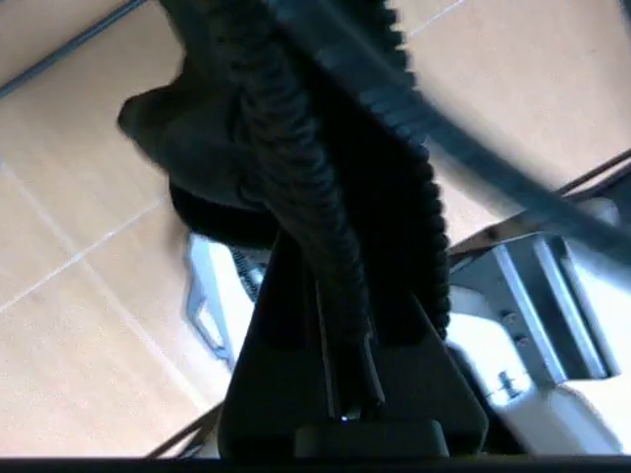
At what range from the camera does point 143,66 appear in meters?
1.017

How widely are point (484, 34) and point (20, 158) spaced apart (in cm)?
123.6

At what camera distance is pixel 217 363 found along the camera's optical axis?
1192 mm

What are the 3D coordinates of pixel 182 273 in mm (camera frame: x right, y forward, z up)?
(-355, 1130, -98)

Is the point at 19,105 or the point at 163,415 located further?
the point at 163,415

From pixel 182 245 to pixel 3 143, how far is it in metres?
0.480

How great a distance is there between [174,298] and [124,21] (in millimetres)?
694

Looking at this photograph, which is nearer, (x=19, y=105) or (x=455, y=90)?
(x=19, y=105)

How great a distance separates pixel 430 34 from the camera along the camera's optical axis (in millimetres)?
1153

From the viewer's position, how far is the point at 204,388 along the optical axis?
3.926 ft

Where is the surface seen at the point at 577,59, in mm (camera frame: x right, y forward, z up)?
(747, 1256, 506)

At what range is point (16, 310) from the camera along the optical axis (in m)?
1.051

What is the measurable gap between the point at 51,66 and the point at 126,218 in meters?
0.393

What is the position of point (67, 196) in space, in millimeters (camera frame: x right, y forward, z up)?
(-613, 1031, 100)

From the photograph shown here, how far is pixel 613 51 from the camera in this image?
1.274 m

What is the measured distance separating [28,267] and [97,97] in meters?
0.458

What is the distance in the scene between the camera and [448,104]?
1199 mm

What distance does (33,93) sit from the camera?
975 millimetres

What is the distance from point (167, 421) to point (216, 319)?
18.17 inches

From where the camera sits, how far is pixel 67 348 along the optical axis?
1.094 metres
